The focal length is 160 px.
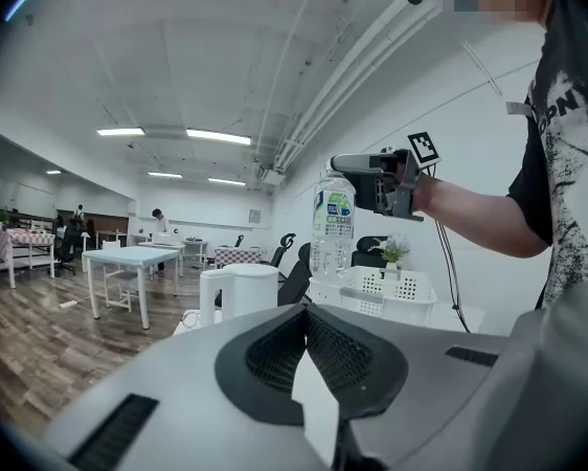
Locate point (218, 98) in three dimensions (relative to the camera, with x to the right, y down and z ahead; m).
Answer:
(-1.518, -2.609, 2.302)

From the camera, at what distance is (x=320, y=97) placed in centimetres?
146.8

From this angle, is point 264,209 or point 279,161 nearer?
point 279,161

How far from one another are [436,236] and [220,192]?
20.394 ft

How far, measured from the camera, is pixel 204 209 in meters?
5.43

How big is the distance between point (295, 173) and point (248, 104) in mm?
2011

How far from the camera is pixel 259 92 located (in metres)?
2.21

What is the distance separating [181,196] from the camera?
16.882 ft

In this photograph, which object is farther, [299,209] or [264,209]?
[264,209]

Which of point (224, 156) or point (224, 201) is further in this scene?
point (224, 201)

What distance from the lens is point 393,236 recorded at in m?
0.74

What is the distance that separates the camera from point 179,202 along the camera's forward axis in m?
5.15

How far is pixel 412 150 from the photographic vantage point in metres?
0.19

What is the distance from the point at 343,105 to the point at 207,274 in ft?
9.54

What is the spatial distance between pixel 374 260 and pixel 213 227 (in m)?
5.68

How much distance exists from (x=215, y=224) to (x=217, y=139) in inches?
122.26

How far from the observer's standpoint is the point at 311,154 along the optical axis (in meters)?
3.10

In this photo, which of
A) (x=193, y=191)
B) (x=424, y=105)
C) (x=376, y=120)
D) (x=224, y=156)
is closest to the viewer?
(x=424, y=105)

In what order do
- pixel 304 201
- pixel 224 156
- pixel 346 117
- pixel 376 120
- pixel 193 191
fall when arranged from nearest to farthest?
pixel 376 120 < pixel 346 117 < pixel 304 201 < pixel 224 156 < pixel 193 191

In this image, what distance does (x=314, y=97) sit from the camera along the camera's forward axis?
7.100 ft

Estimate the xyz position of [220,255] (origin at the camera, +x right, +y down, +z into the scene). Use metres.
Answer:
(-1.689, 0.477, 3.469)

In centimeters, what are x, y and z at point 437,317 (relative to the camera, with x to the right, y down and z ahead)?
(59.8, 36.0, 47.9)

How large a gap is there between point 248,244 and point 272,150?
3.55m
